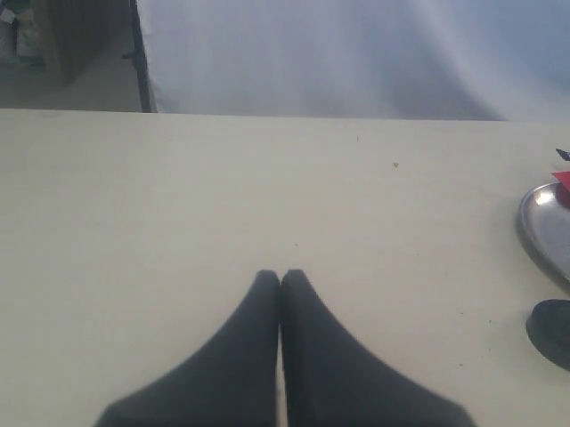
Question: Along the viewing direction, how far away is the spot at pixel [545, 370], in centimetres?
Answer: 32.4 centimetres.

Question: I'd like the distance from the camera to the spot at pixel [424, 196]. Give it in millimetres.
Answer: 508 millimetres.

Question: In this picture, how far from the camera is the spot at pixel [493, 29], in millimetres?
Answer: 1016 millimetres.

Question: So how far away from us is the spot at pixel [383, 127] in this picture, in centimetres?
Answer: 66.1 centimetres.

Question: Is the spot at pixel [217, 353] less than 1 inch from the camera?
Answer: Nope.

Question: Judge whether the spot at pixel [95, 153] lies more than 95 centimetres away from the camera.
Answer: Nope.

